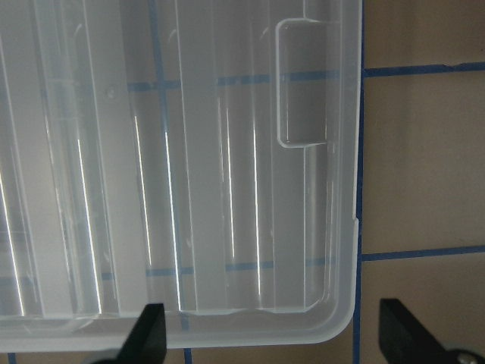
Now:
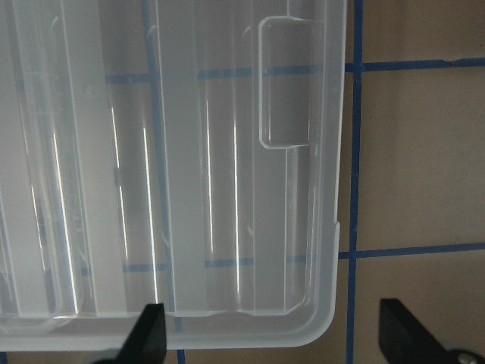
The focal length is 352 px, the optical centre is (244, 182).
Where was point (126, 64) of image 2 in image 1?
[147, 68]
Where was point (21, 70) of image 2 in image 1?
[45, 76]
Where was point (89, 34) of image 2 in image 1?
[111, 40]
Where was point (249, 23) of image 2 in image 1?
[267, 26]
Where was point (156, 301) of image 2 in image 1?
[178, 301]
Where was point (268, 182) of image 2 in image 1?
[287, 182]
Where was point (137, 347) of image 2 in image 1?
on the gripper
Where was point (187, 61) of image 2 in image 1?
[206, 64]
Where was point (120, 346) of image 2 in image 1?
on the gripper
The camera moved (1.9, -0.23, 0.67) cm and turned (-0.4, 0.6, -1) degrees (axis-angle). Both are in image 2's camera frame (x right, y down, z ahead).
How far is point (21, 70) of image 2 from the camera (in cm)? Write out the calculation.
In image 1: (45, 76)
Lens distortion: small
Corrected for the turn = (45, 76) rotated by (0.4, -0.6, 1) degrees = (42, 69)
Shift in x = 42 − 21 = 21 px
Pixels from centre = 42 − 244 = -202 px
Depth = (focal length × move right − pixels from centre × move ahead) ÷ shift = (352 × 1.9 − (-202) × 0.67) ÷ 21 = (668.8 − (-135.34)) ÷ 21 = 804.14 ÷ 21 = 38.3 cm
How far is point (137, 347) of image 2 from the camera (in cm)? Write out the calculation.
In image 1: it moves with the camera, so can't triangulate
Depth by eye ≈ 11.3 cm
